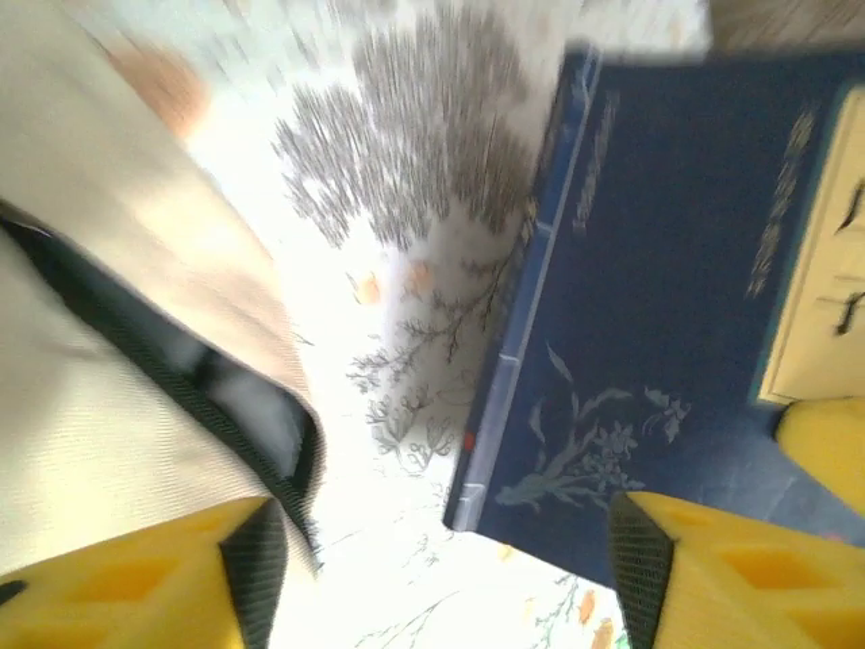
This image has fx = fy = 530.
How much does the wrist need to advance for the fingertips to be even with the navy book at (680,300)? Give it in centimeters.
8.5 cm

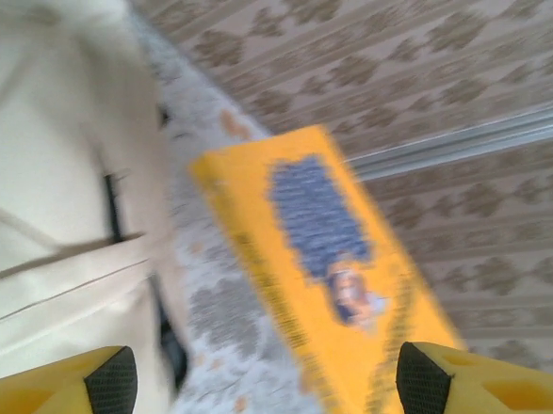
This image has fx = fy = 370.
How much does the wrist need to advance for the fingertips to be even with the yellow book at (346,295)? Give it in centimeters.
10.0 cm

